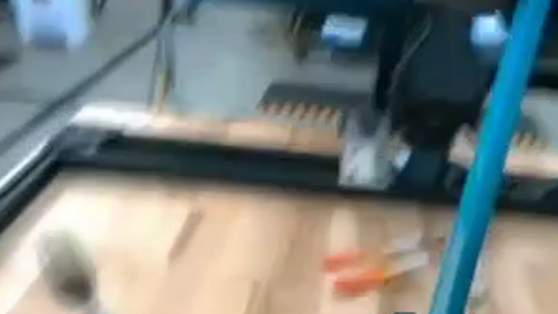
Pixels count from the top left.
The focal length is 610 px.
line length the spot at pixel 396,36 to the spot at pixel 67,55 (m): 3.08
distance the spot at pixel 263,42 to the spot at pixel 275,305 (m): 3.75
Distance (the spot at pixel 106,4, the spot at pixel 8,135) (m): 2.17
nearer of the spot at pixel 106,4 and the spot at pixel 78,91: spot at pixel 78,91
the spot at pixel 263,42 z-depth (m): 4.12
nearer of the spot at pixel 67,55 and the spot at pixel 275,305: spot at pixel 275,305
